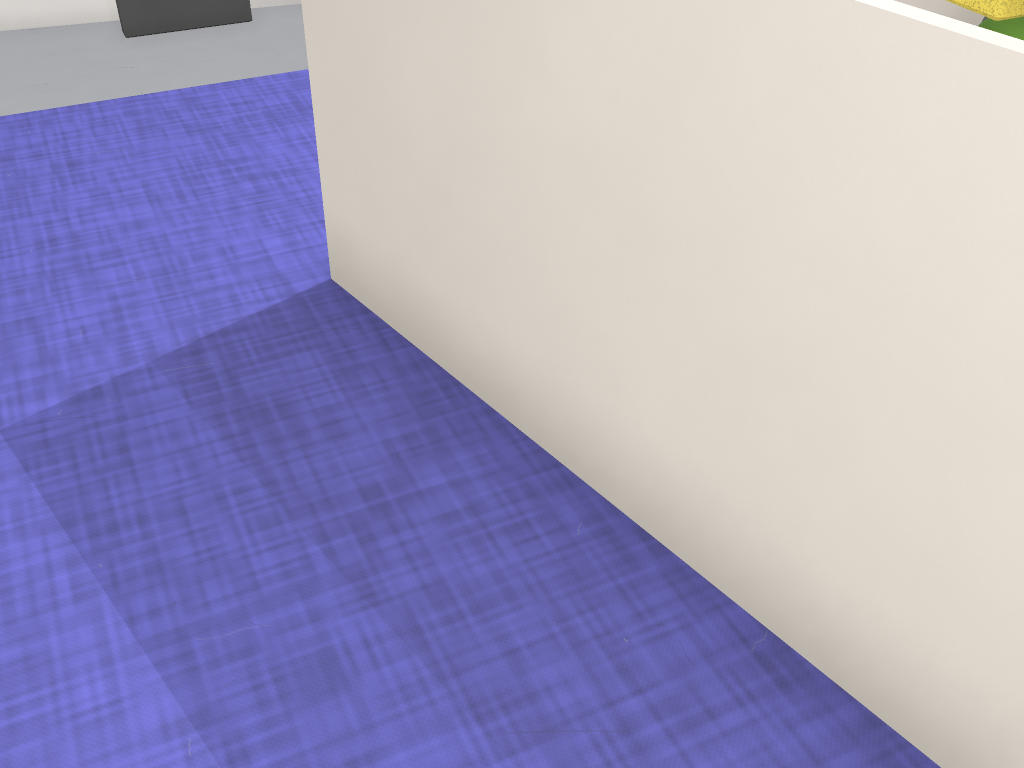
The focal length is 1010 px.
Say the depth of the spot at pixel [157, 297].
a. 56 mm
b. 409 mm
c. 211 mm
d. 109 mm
b.

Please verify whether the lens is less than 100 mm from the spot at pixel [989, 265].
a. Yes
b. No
b.

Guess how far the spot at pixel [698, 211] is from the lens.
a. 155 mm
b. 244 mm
b.

